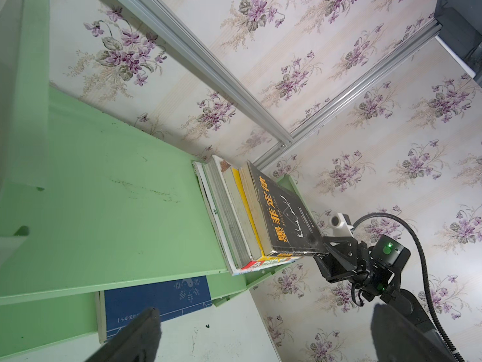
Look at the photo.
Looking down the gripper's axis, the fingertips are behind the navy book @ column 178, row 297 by 7 inches.
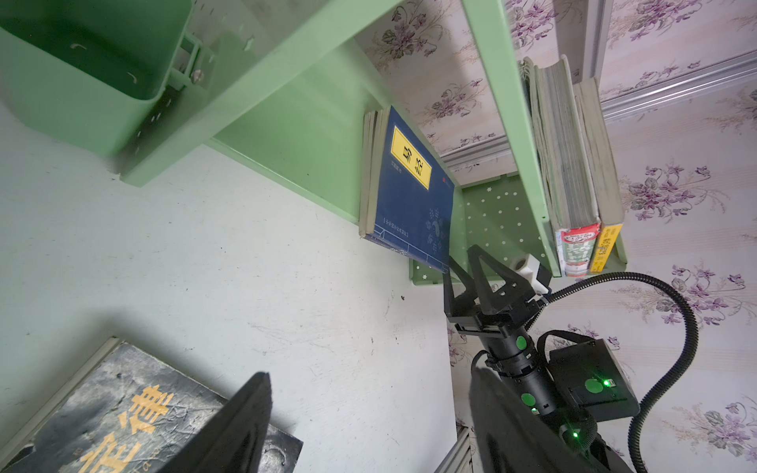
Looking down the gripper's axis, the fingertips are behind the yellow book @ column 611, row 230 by 6 inches.
